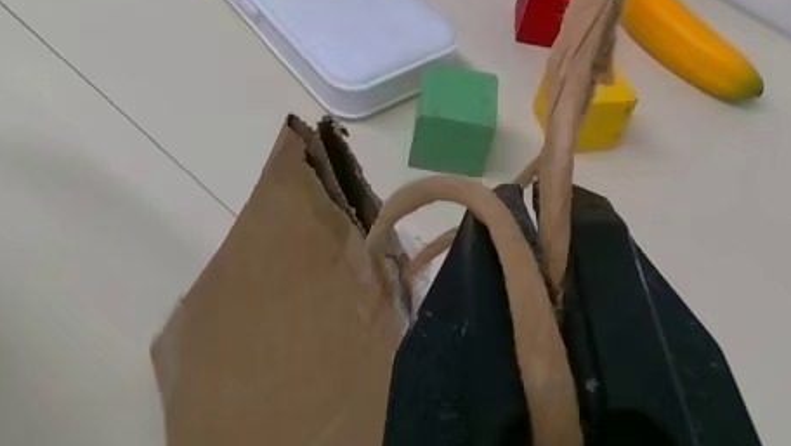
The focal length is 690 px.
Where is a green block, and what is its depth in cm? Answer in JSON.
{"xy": [458, 103], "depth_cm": 35.6}
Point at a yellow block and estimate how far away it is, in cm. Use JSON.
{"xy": [613, 111], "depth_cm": 39.1}
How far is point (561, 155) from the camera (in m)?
0.079
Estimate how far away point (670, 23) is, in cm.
48.0
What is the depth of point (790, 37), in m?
0.558
